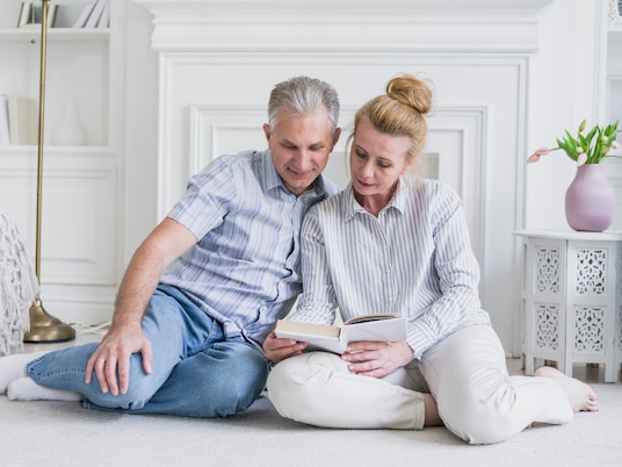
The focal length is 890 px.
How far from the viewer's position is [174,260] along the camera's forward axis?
7.03 ft

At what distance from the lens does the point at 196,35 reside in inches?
127

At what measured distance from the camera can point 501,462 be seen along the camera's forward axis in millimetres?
1617

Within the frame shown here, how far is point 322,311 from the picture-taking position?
2008 mm

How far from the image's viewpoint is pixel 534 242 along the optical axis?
2.74m

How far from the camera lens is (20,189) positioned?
139 inches

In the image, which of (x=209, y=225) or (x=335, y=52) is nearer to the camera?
(x=209, y=225)

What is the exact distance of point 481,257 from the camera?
312 centimetres

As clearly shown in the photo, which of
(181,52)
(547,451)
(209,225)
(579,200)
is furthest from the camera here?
(181,52)

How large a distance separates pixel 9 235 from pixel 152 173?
1.03 meters

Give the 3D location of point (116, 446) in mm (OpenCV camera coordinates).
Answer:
(-366, 401, 1686)

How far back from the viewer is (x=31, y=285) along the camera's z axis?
2.50m

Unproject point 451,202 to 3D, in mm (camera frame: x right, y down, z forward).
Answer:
(316, -69, 1999)

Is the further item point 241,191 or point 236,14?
point 236,14

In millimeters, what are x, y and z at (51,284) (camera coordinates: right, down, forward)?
(-1014, 197, 3493)

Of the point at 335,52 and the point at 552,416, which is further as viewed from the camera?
the point at 335,52

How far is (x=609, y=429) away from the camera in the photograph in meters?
1.92

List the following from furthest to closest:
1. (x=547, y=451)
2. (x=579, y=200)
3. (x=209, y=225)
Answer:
(x=579, y=200) → (x=209, y=225) → (x=547, y=451)

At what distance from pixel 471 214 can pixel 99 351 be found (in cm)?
173

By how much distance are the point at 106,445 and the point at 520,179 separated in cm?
190

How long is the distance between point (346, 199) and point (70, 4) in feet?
5.92

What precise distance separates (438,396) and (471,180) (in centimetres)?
144

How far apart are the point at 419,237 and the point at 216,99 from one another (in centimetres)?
147
